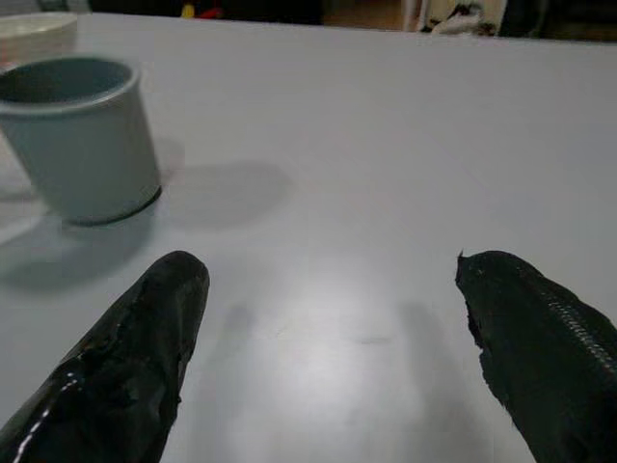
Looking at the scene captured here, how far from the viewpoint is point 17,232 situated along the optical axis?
0.816 feet

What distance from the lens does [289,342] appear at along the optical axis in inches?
6.98

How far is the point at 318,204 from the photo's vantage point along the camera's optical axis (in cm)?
25.7

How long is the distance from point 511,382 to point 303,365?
0.102m

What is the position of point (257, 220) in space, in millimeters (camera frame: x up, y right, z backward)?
(6, -31, -248)

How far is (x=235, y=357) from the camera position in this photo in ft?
0.568

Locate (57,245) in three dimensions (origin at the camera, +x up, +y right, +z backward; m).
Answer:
(-0.009, -0.151, -0.238)

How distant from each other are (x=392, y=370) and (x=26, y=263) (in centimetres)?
21.0

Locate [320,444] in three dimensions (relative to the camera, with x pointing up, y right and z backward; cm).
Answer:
(-7.8, 0.5, -14.3)

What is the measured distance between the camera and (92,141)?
0.217 meters

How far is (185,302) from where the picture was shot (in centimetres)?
8.9

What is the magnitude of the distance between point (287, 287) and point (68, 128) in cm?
14.2

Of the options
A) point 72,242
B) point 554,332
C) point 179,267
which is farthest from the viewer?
point 72,242

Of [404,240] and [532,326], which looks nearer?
[532,326]

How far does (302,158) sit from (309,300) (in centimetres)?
13.9

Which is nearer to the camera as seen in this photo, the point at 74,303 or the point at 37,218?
the point at 74,303

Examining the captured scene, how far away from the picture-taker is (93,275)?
0.711 ft

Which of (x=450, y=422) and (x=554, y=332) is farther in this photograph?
(x=450, y=422)

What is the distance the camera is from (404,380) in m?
0.160

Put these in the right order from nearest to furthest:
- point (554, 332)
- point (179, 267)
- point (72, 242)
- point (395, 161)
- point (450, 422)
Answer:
point (554, 332), point (179, 267), point (450, 422), point (72, 242), point (395, 161)

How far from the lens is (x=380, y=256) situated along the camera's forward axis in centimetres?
21.6

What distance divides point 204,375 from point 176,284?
0.095 meters

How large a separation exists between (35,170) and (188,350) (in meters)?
0.196
